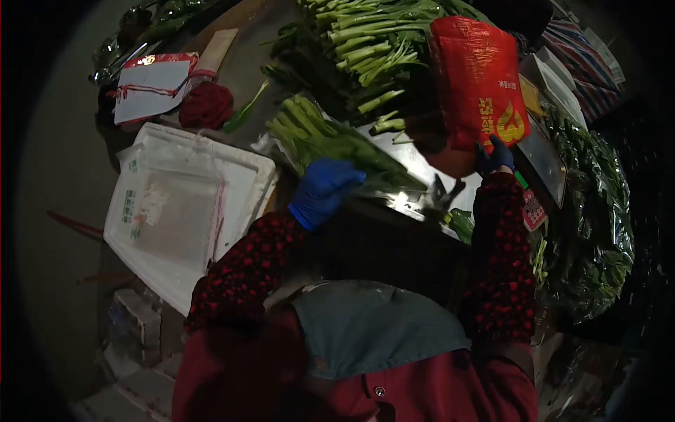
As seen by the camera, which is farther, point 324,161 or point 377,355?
point 324,161

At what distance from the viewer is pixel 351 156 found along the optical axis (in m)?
0.382

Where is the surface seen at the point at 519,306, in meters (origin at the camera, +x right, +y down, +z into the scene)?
(0.221, 0.105, 0.194)

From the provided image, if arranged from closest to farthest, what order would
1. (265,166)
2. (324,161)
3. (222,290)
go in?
(222,290), (324,161), (265,166)

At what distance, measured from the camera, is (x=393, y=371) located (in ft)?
0.540

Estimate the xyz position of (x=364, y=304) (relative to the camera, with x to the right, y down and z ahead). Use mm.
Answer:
(25, 107, 273)

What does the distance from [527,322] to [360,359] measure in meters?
0.215

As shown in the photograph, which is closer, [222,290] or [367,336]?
[367,336]

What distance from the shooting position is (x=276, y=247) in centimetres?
30.8

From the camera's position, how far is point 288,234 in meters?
0.321

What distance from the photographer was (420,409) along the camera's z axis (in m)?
0.126

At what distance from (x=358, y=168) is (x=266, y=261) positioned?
217 millimetres

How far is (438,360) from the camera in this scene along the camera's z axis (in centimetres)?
17.0

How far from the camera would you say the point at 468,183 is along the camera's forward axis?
0.543m

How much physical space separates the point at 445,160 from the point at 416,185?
28.7 cm

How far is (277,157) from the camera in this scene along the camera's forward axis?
1.705 feet

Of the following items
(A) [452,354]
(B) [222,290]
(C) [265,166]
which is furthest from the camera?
(C) [265,166]

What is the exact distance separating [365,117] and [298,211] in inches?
14.09

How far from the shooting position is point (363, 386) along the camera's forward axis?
154 millimetres

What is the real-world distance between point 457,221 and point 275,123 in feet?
1.729

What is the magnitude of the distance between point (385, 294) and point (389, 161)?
0.246 metres

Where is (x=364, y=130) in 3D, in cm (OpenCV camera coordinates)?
(5.0, -24.6, 53.4)

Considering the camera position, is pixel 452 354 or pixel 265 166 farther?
pixel 265 166
